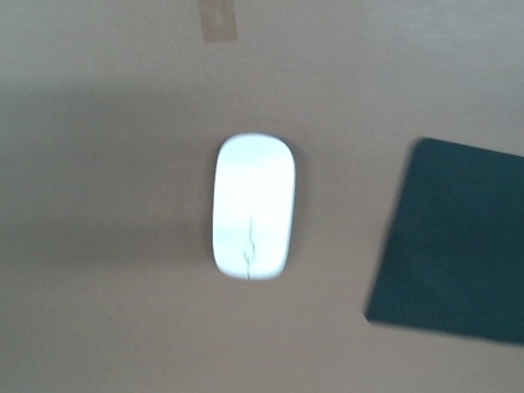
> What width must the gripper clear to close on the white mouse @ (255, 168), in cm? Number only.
6.0
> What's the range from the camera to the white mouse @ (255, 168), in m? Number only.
0.360
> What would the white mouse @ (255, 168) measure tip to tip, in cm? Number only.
11.4
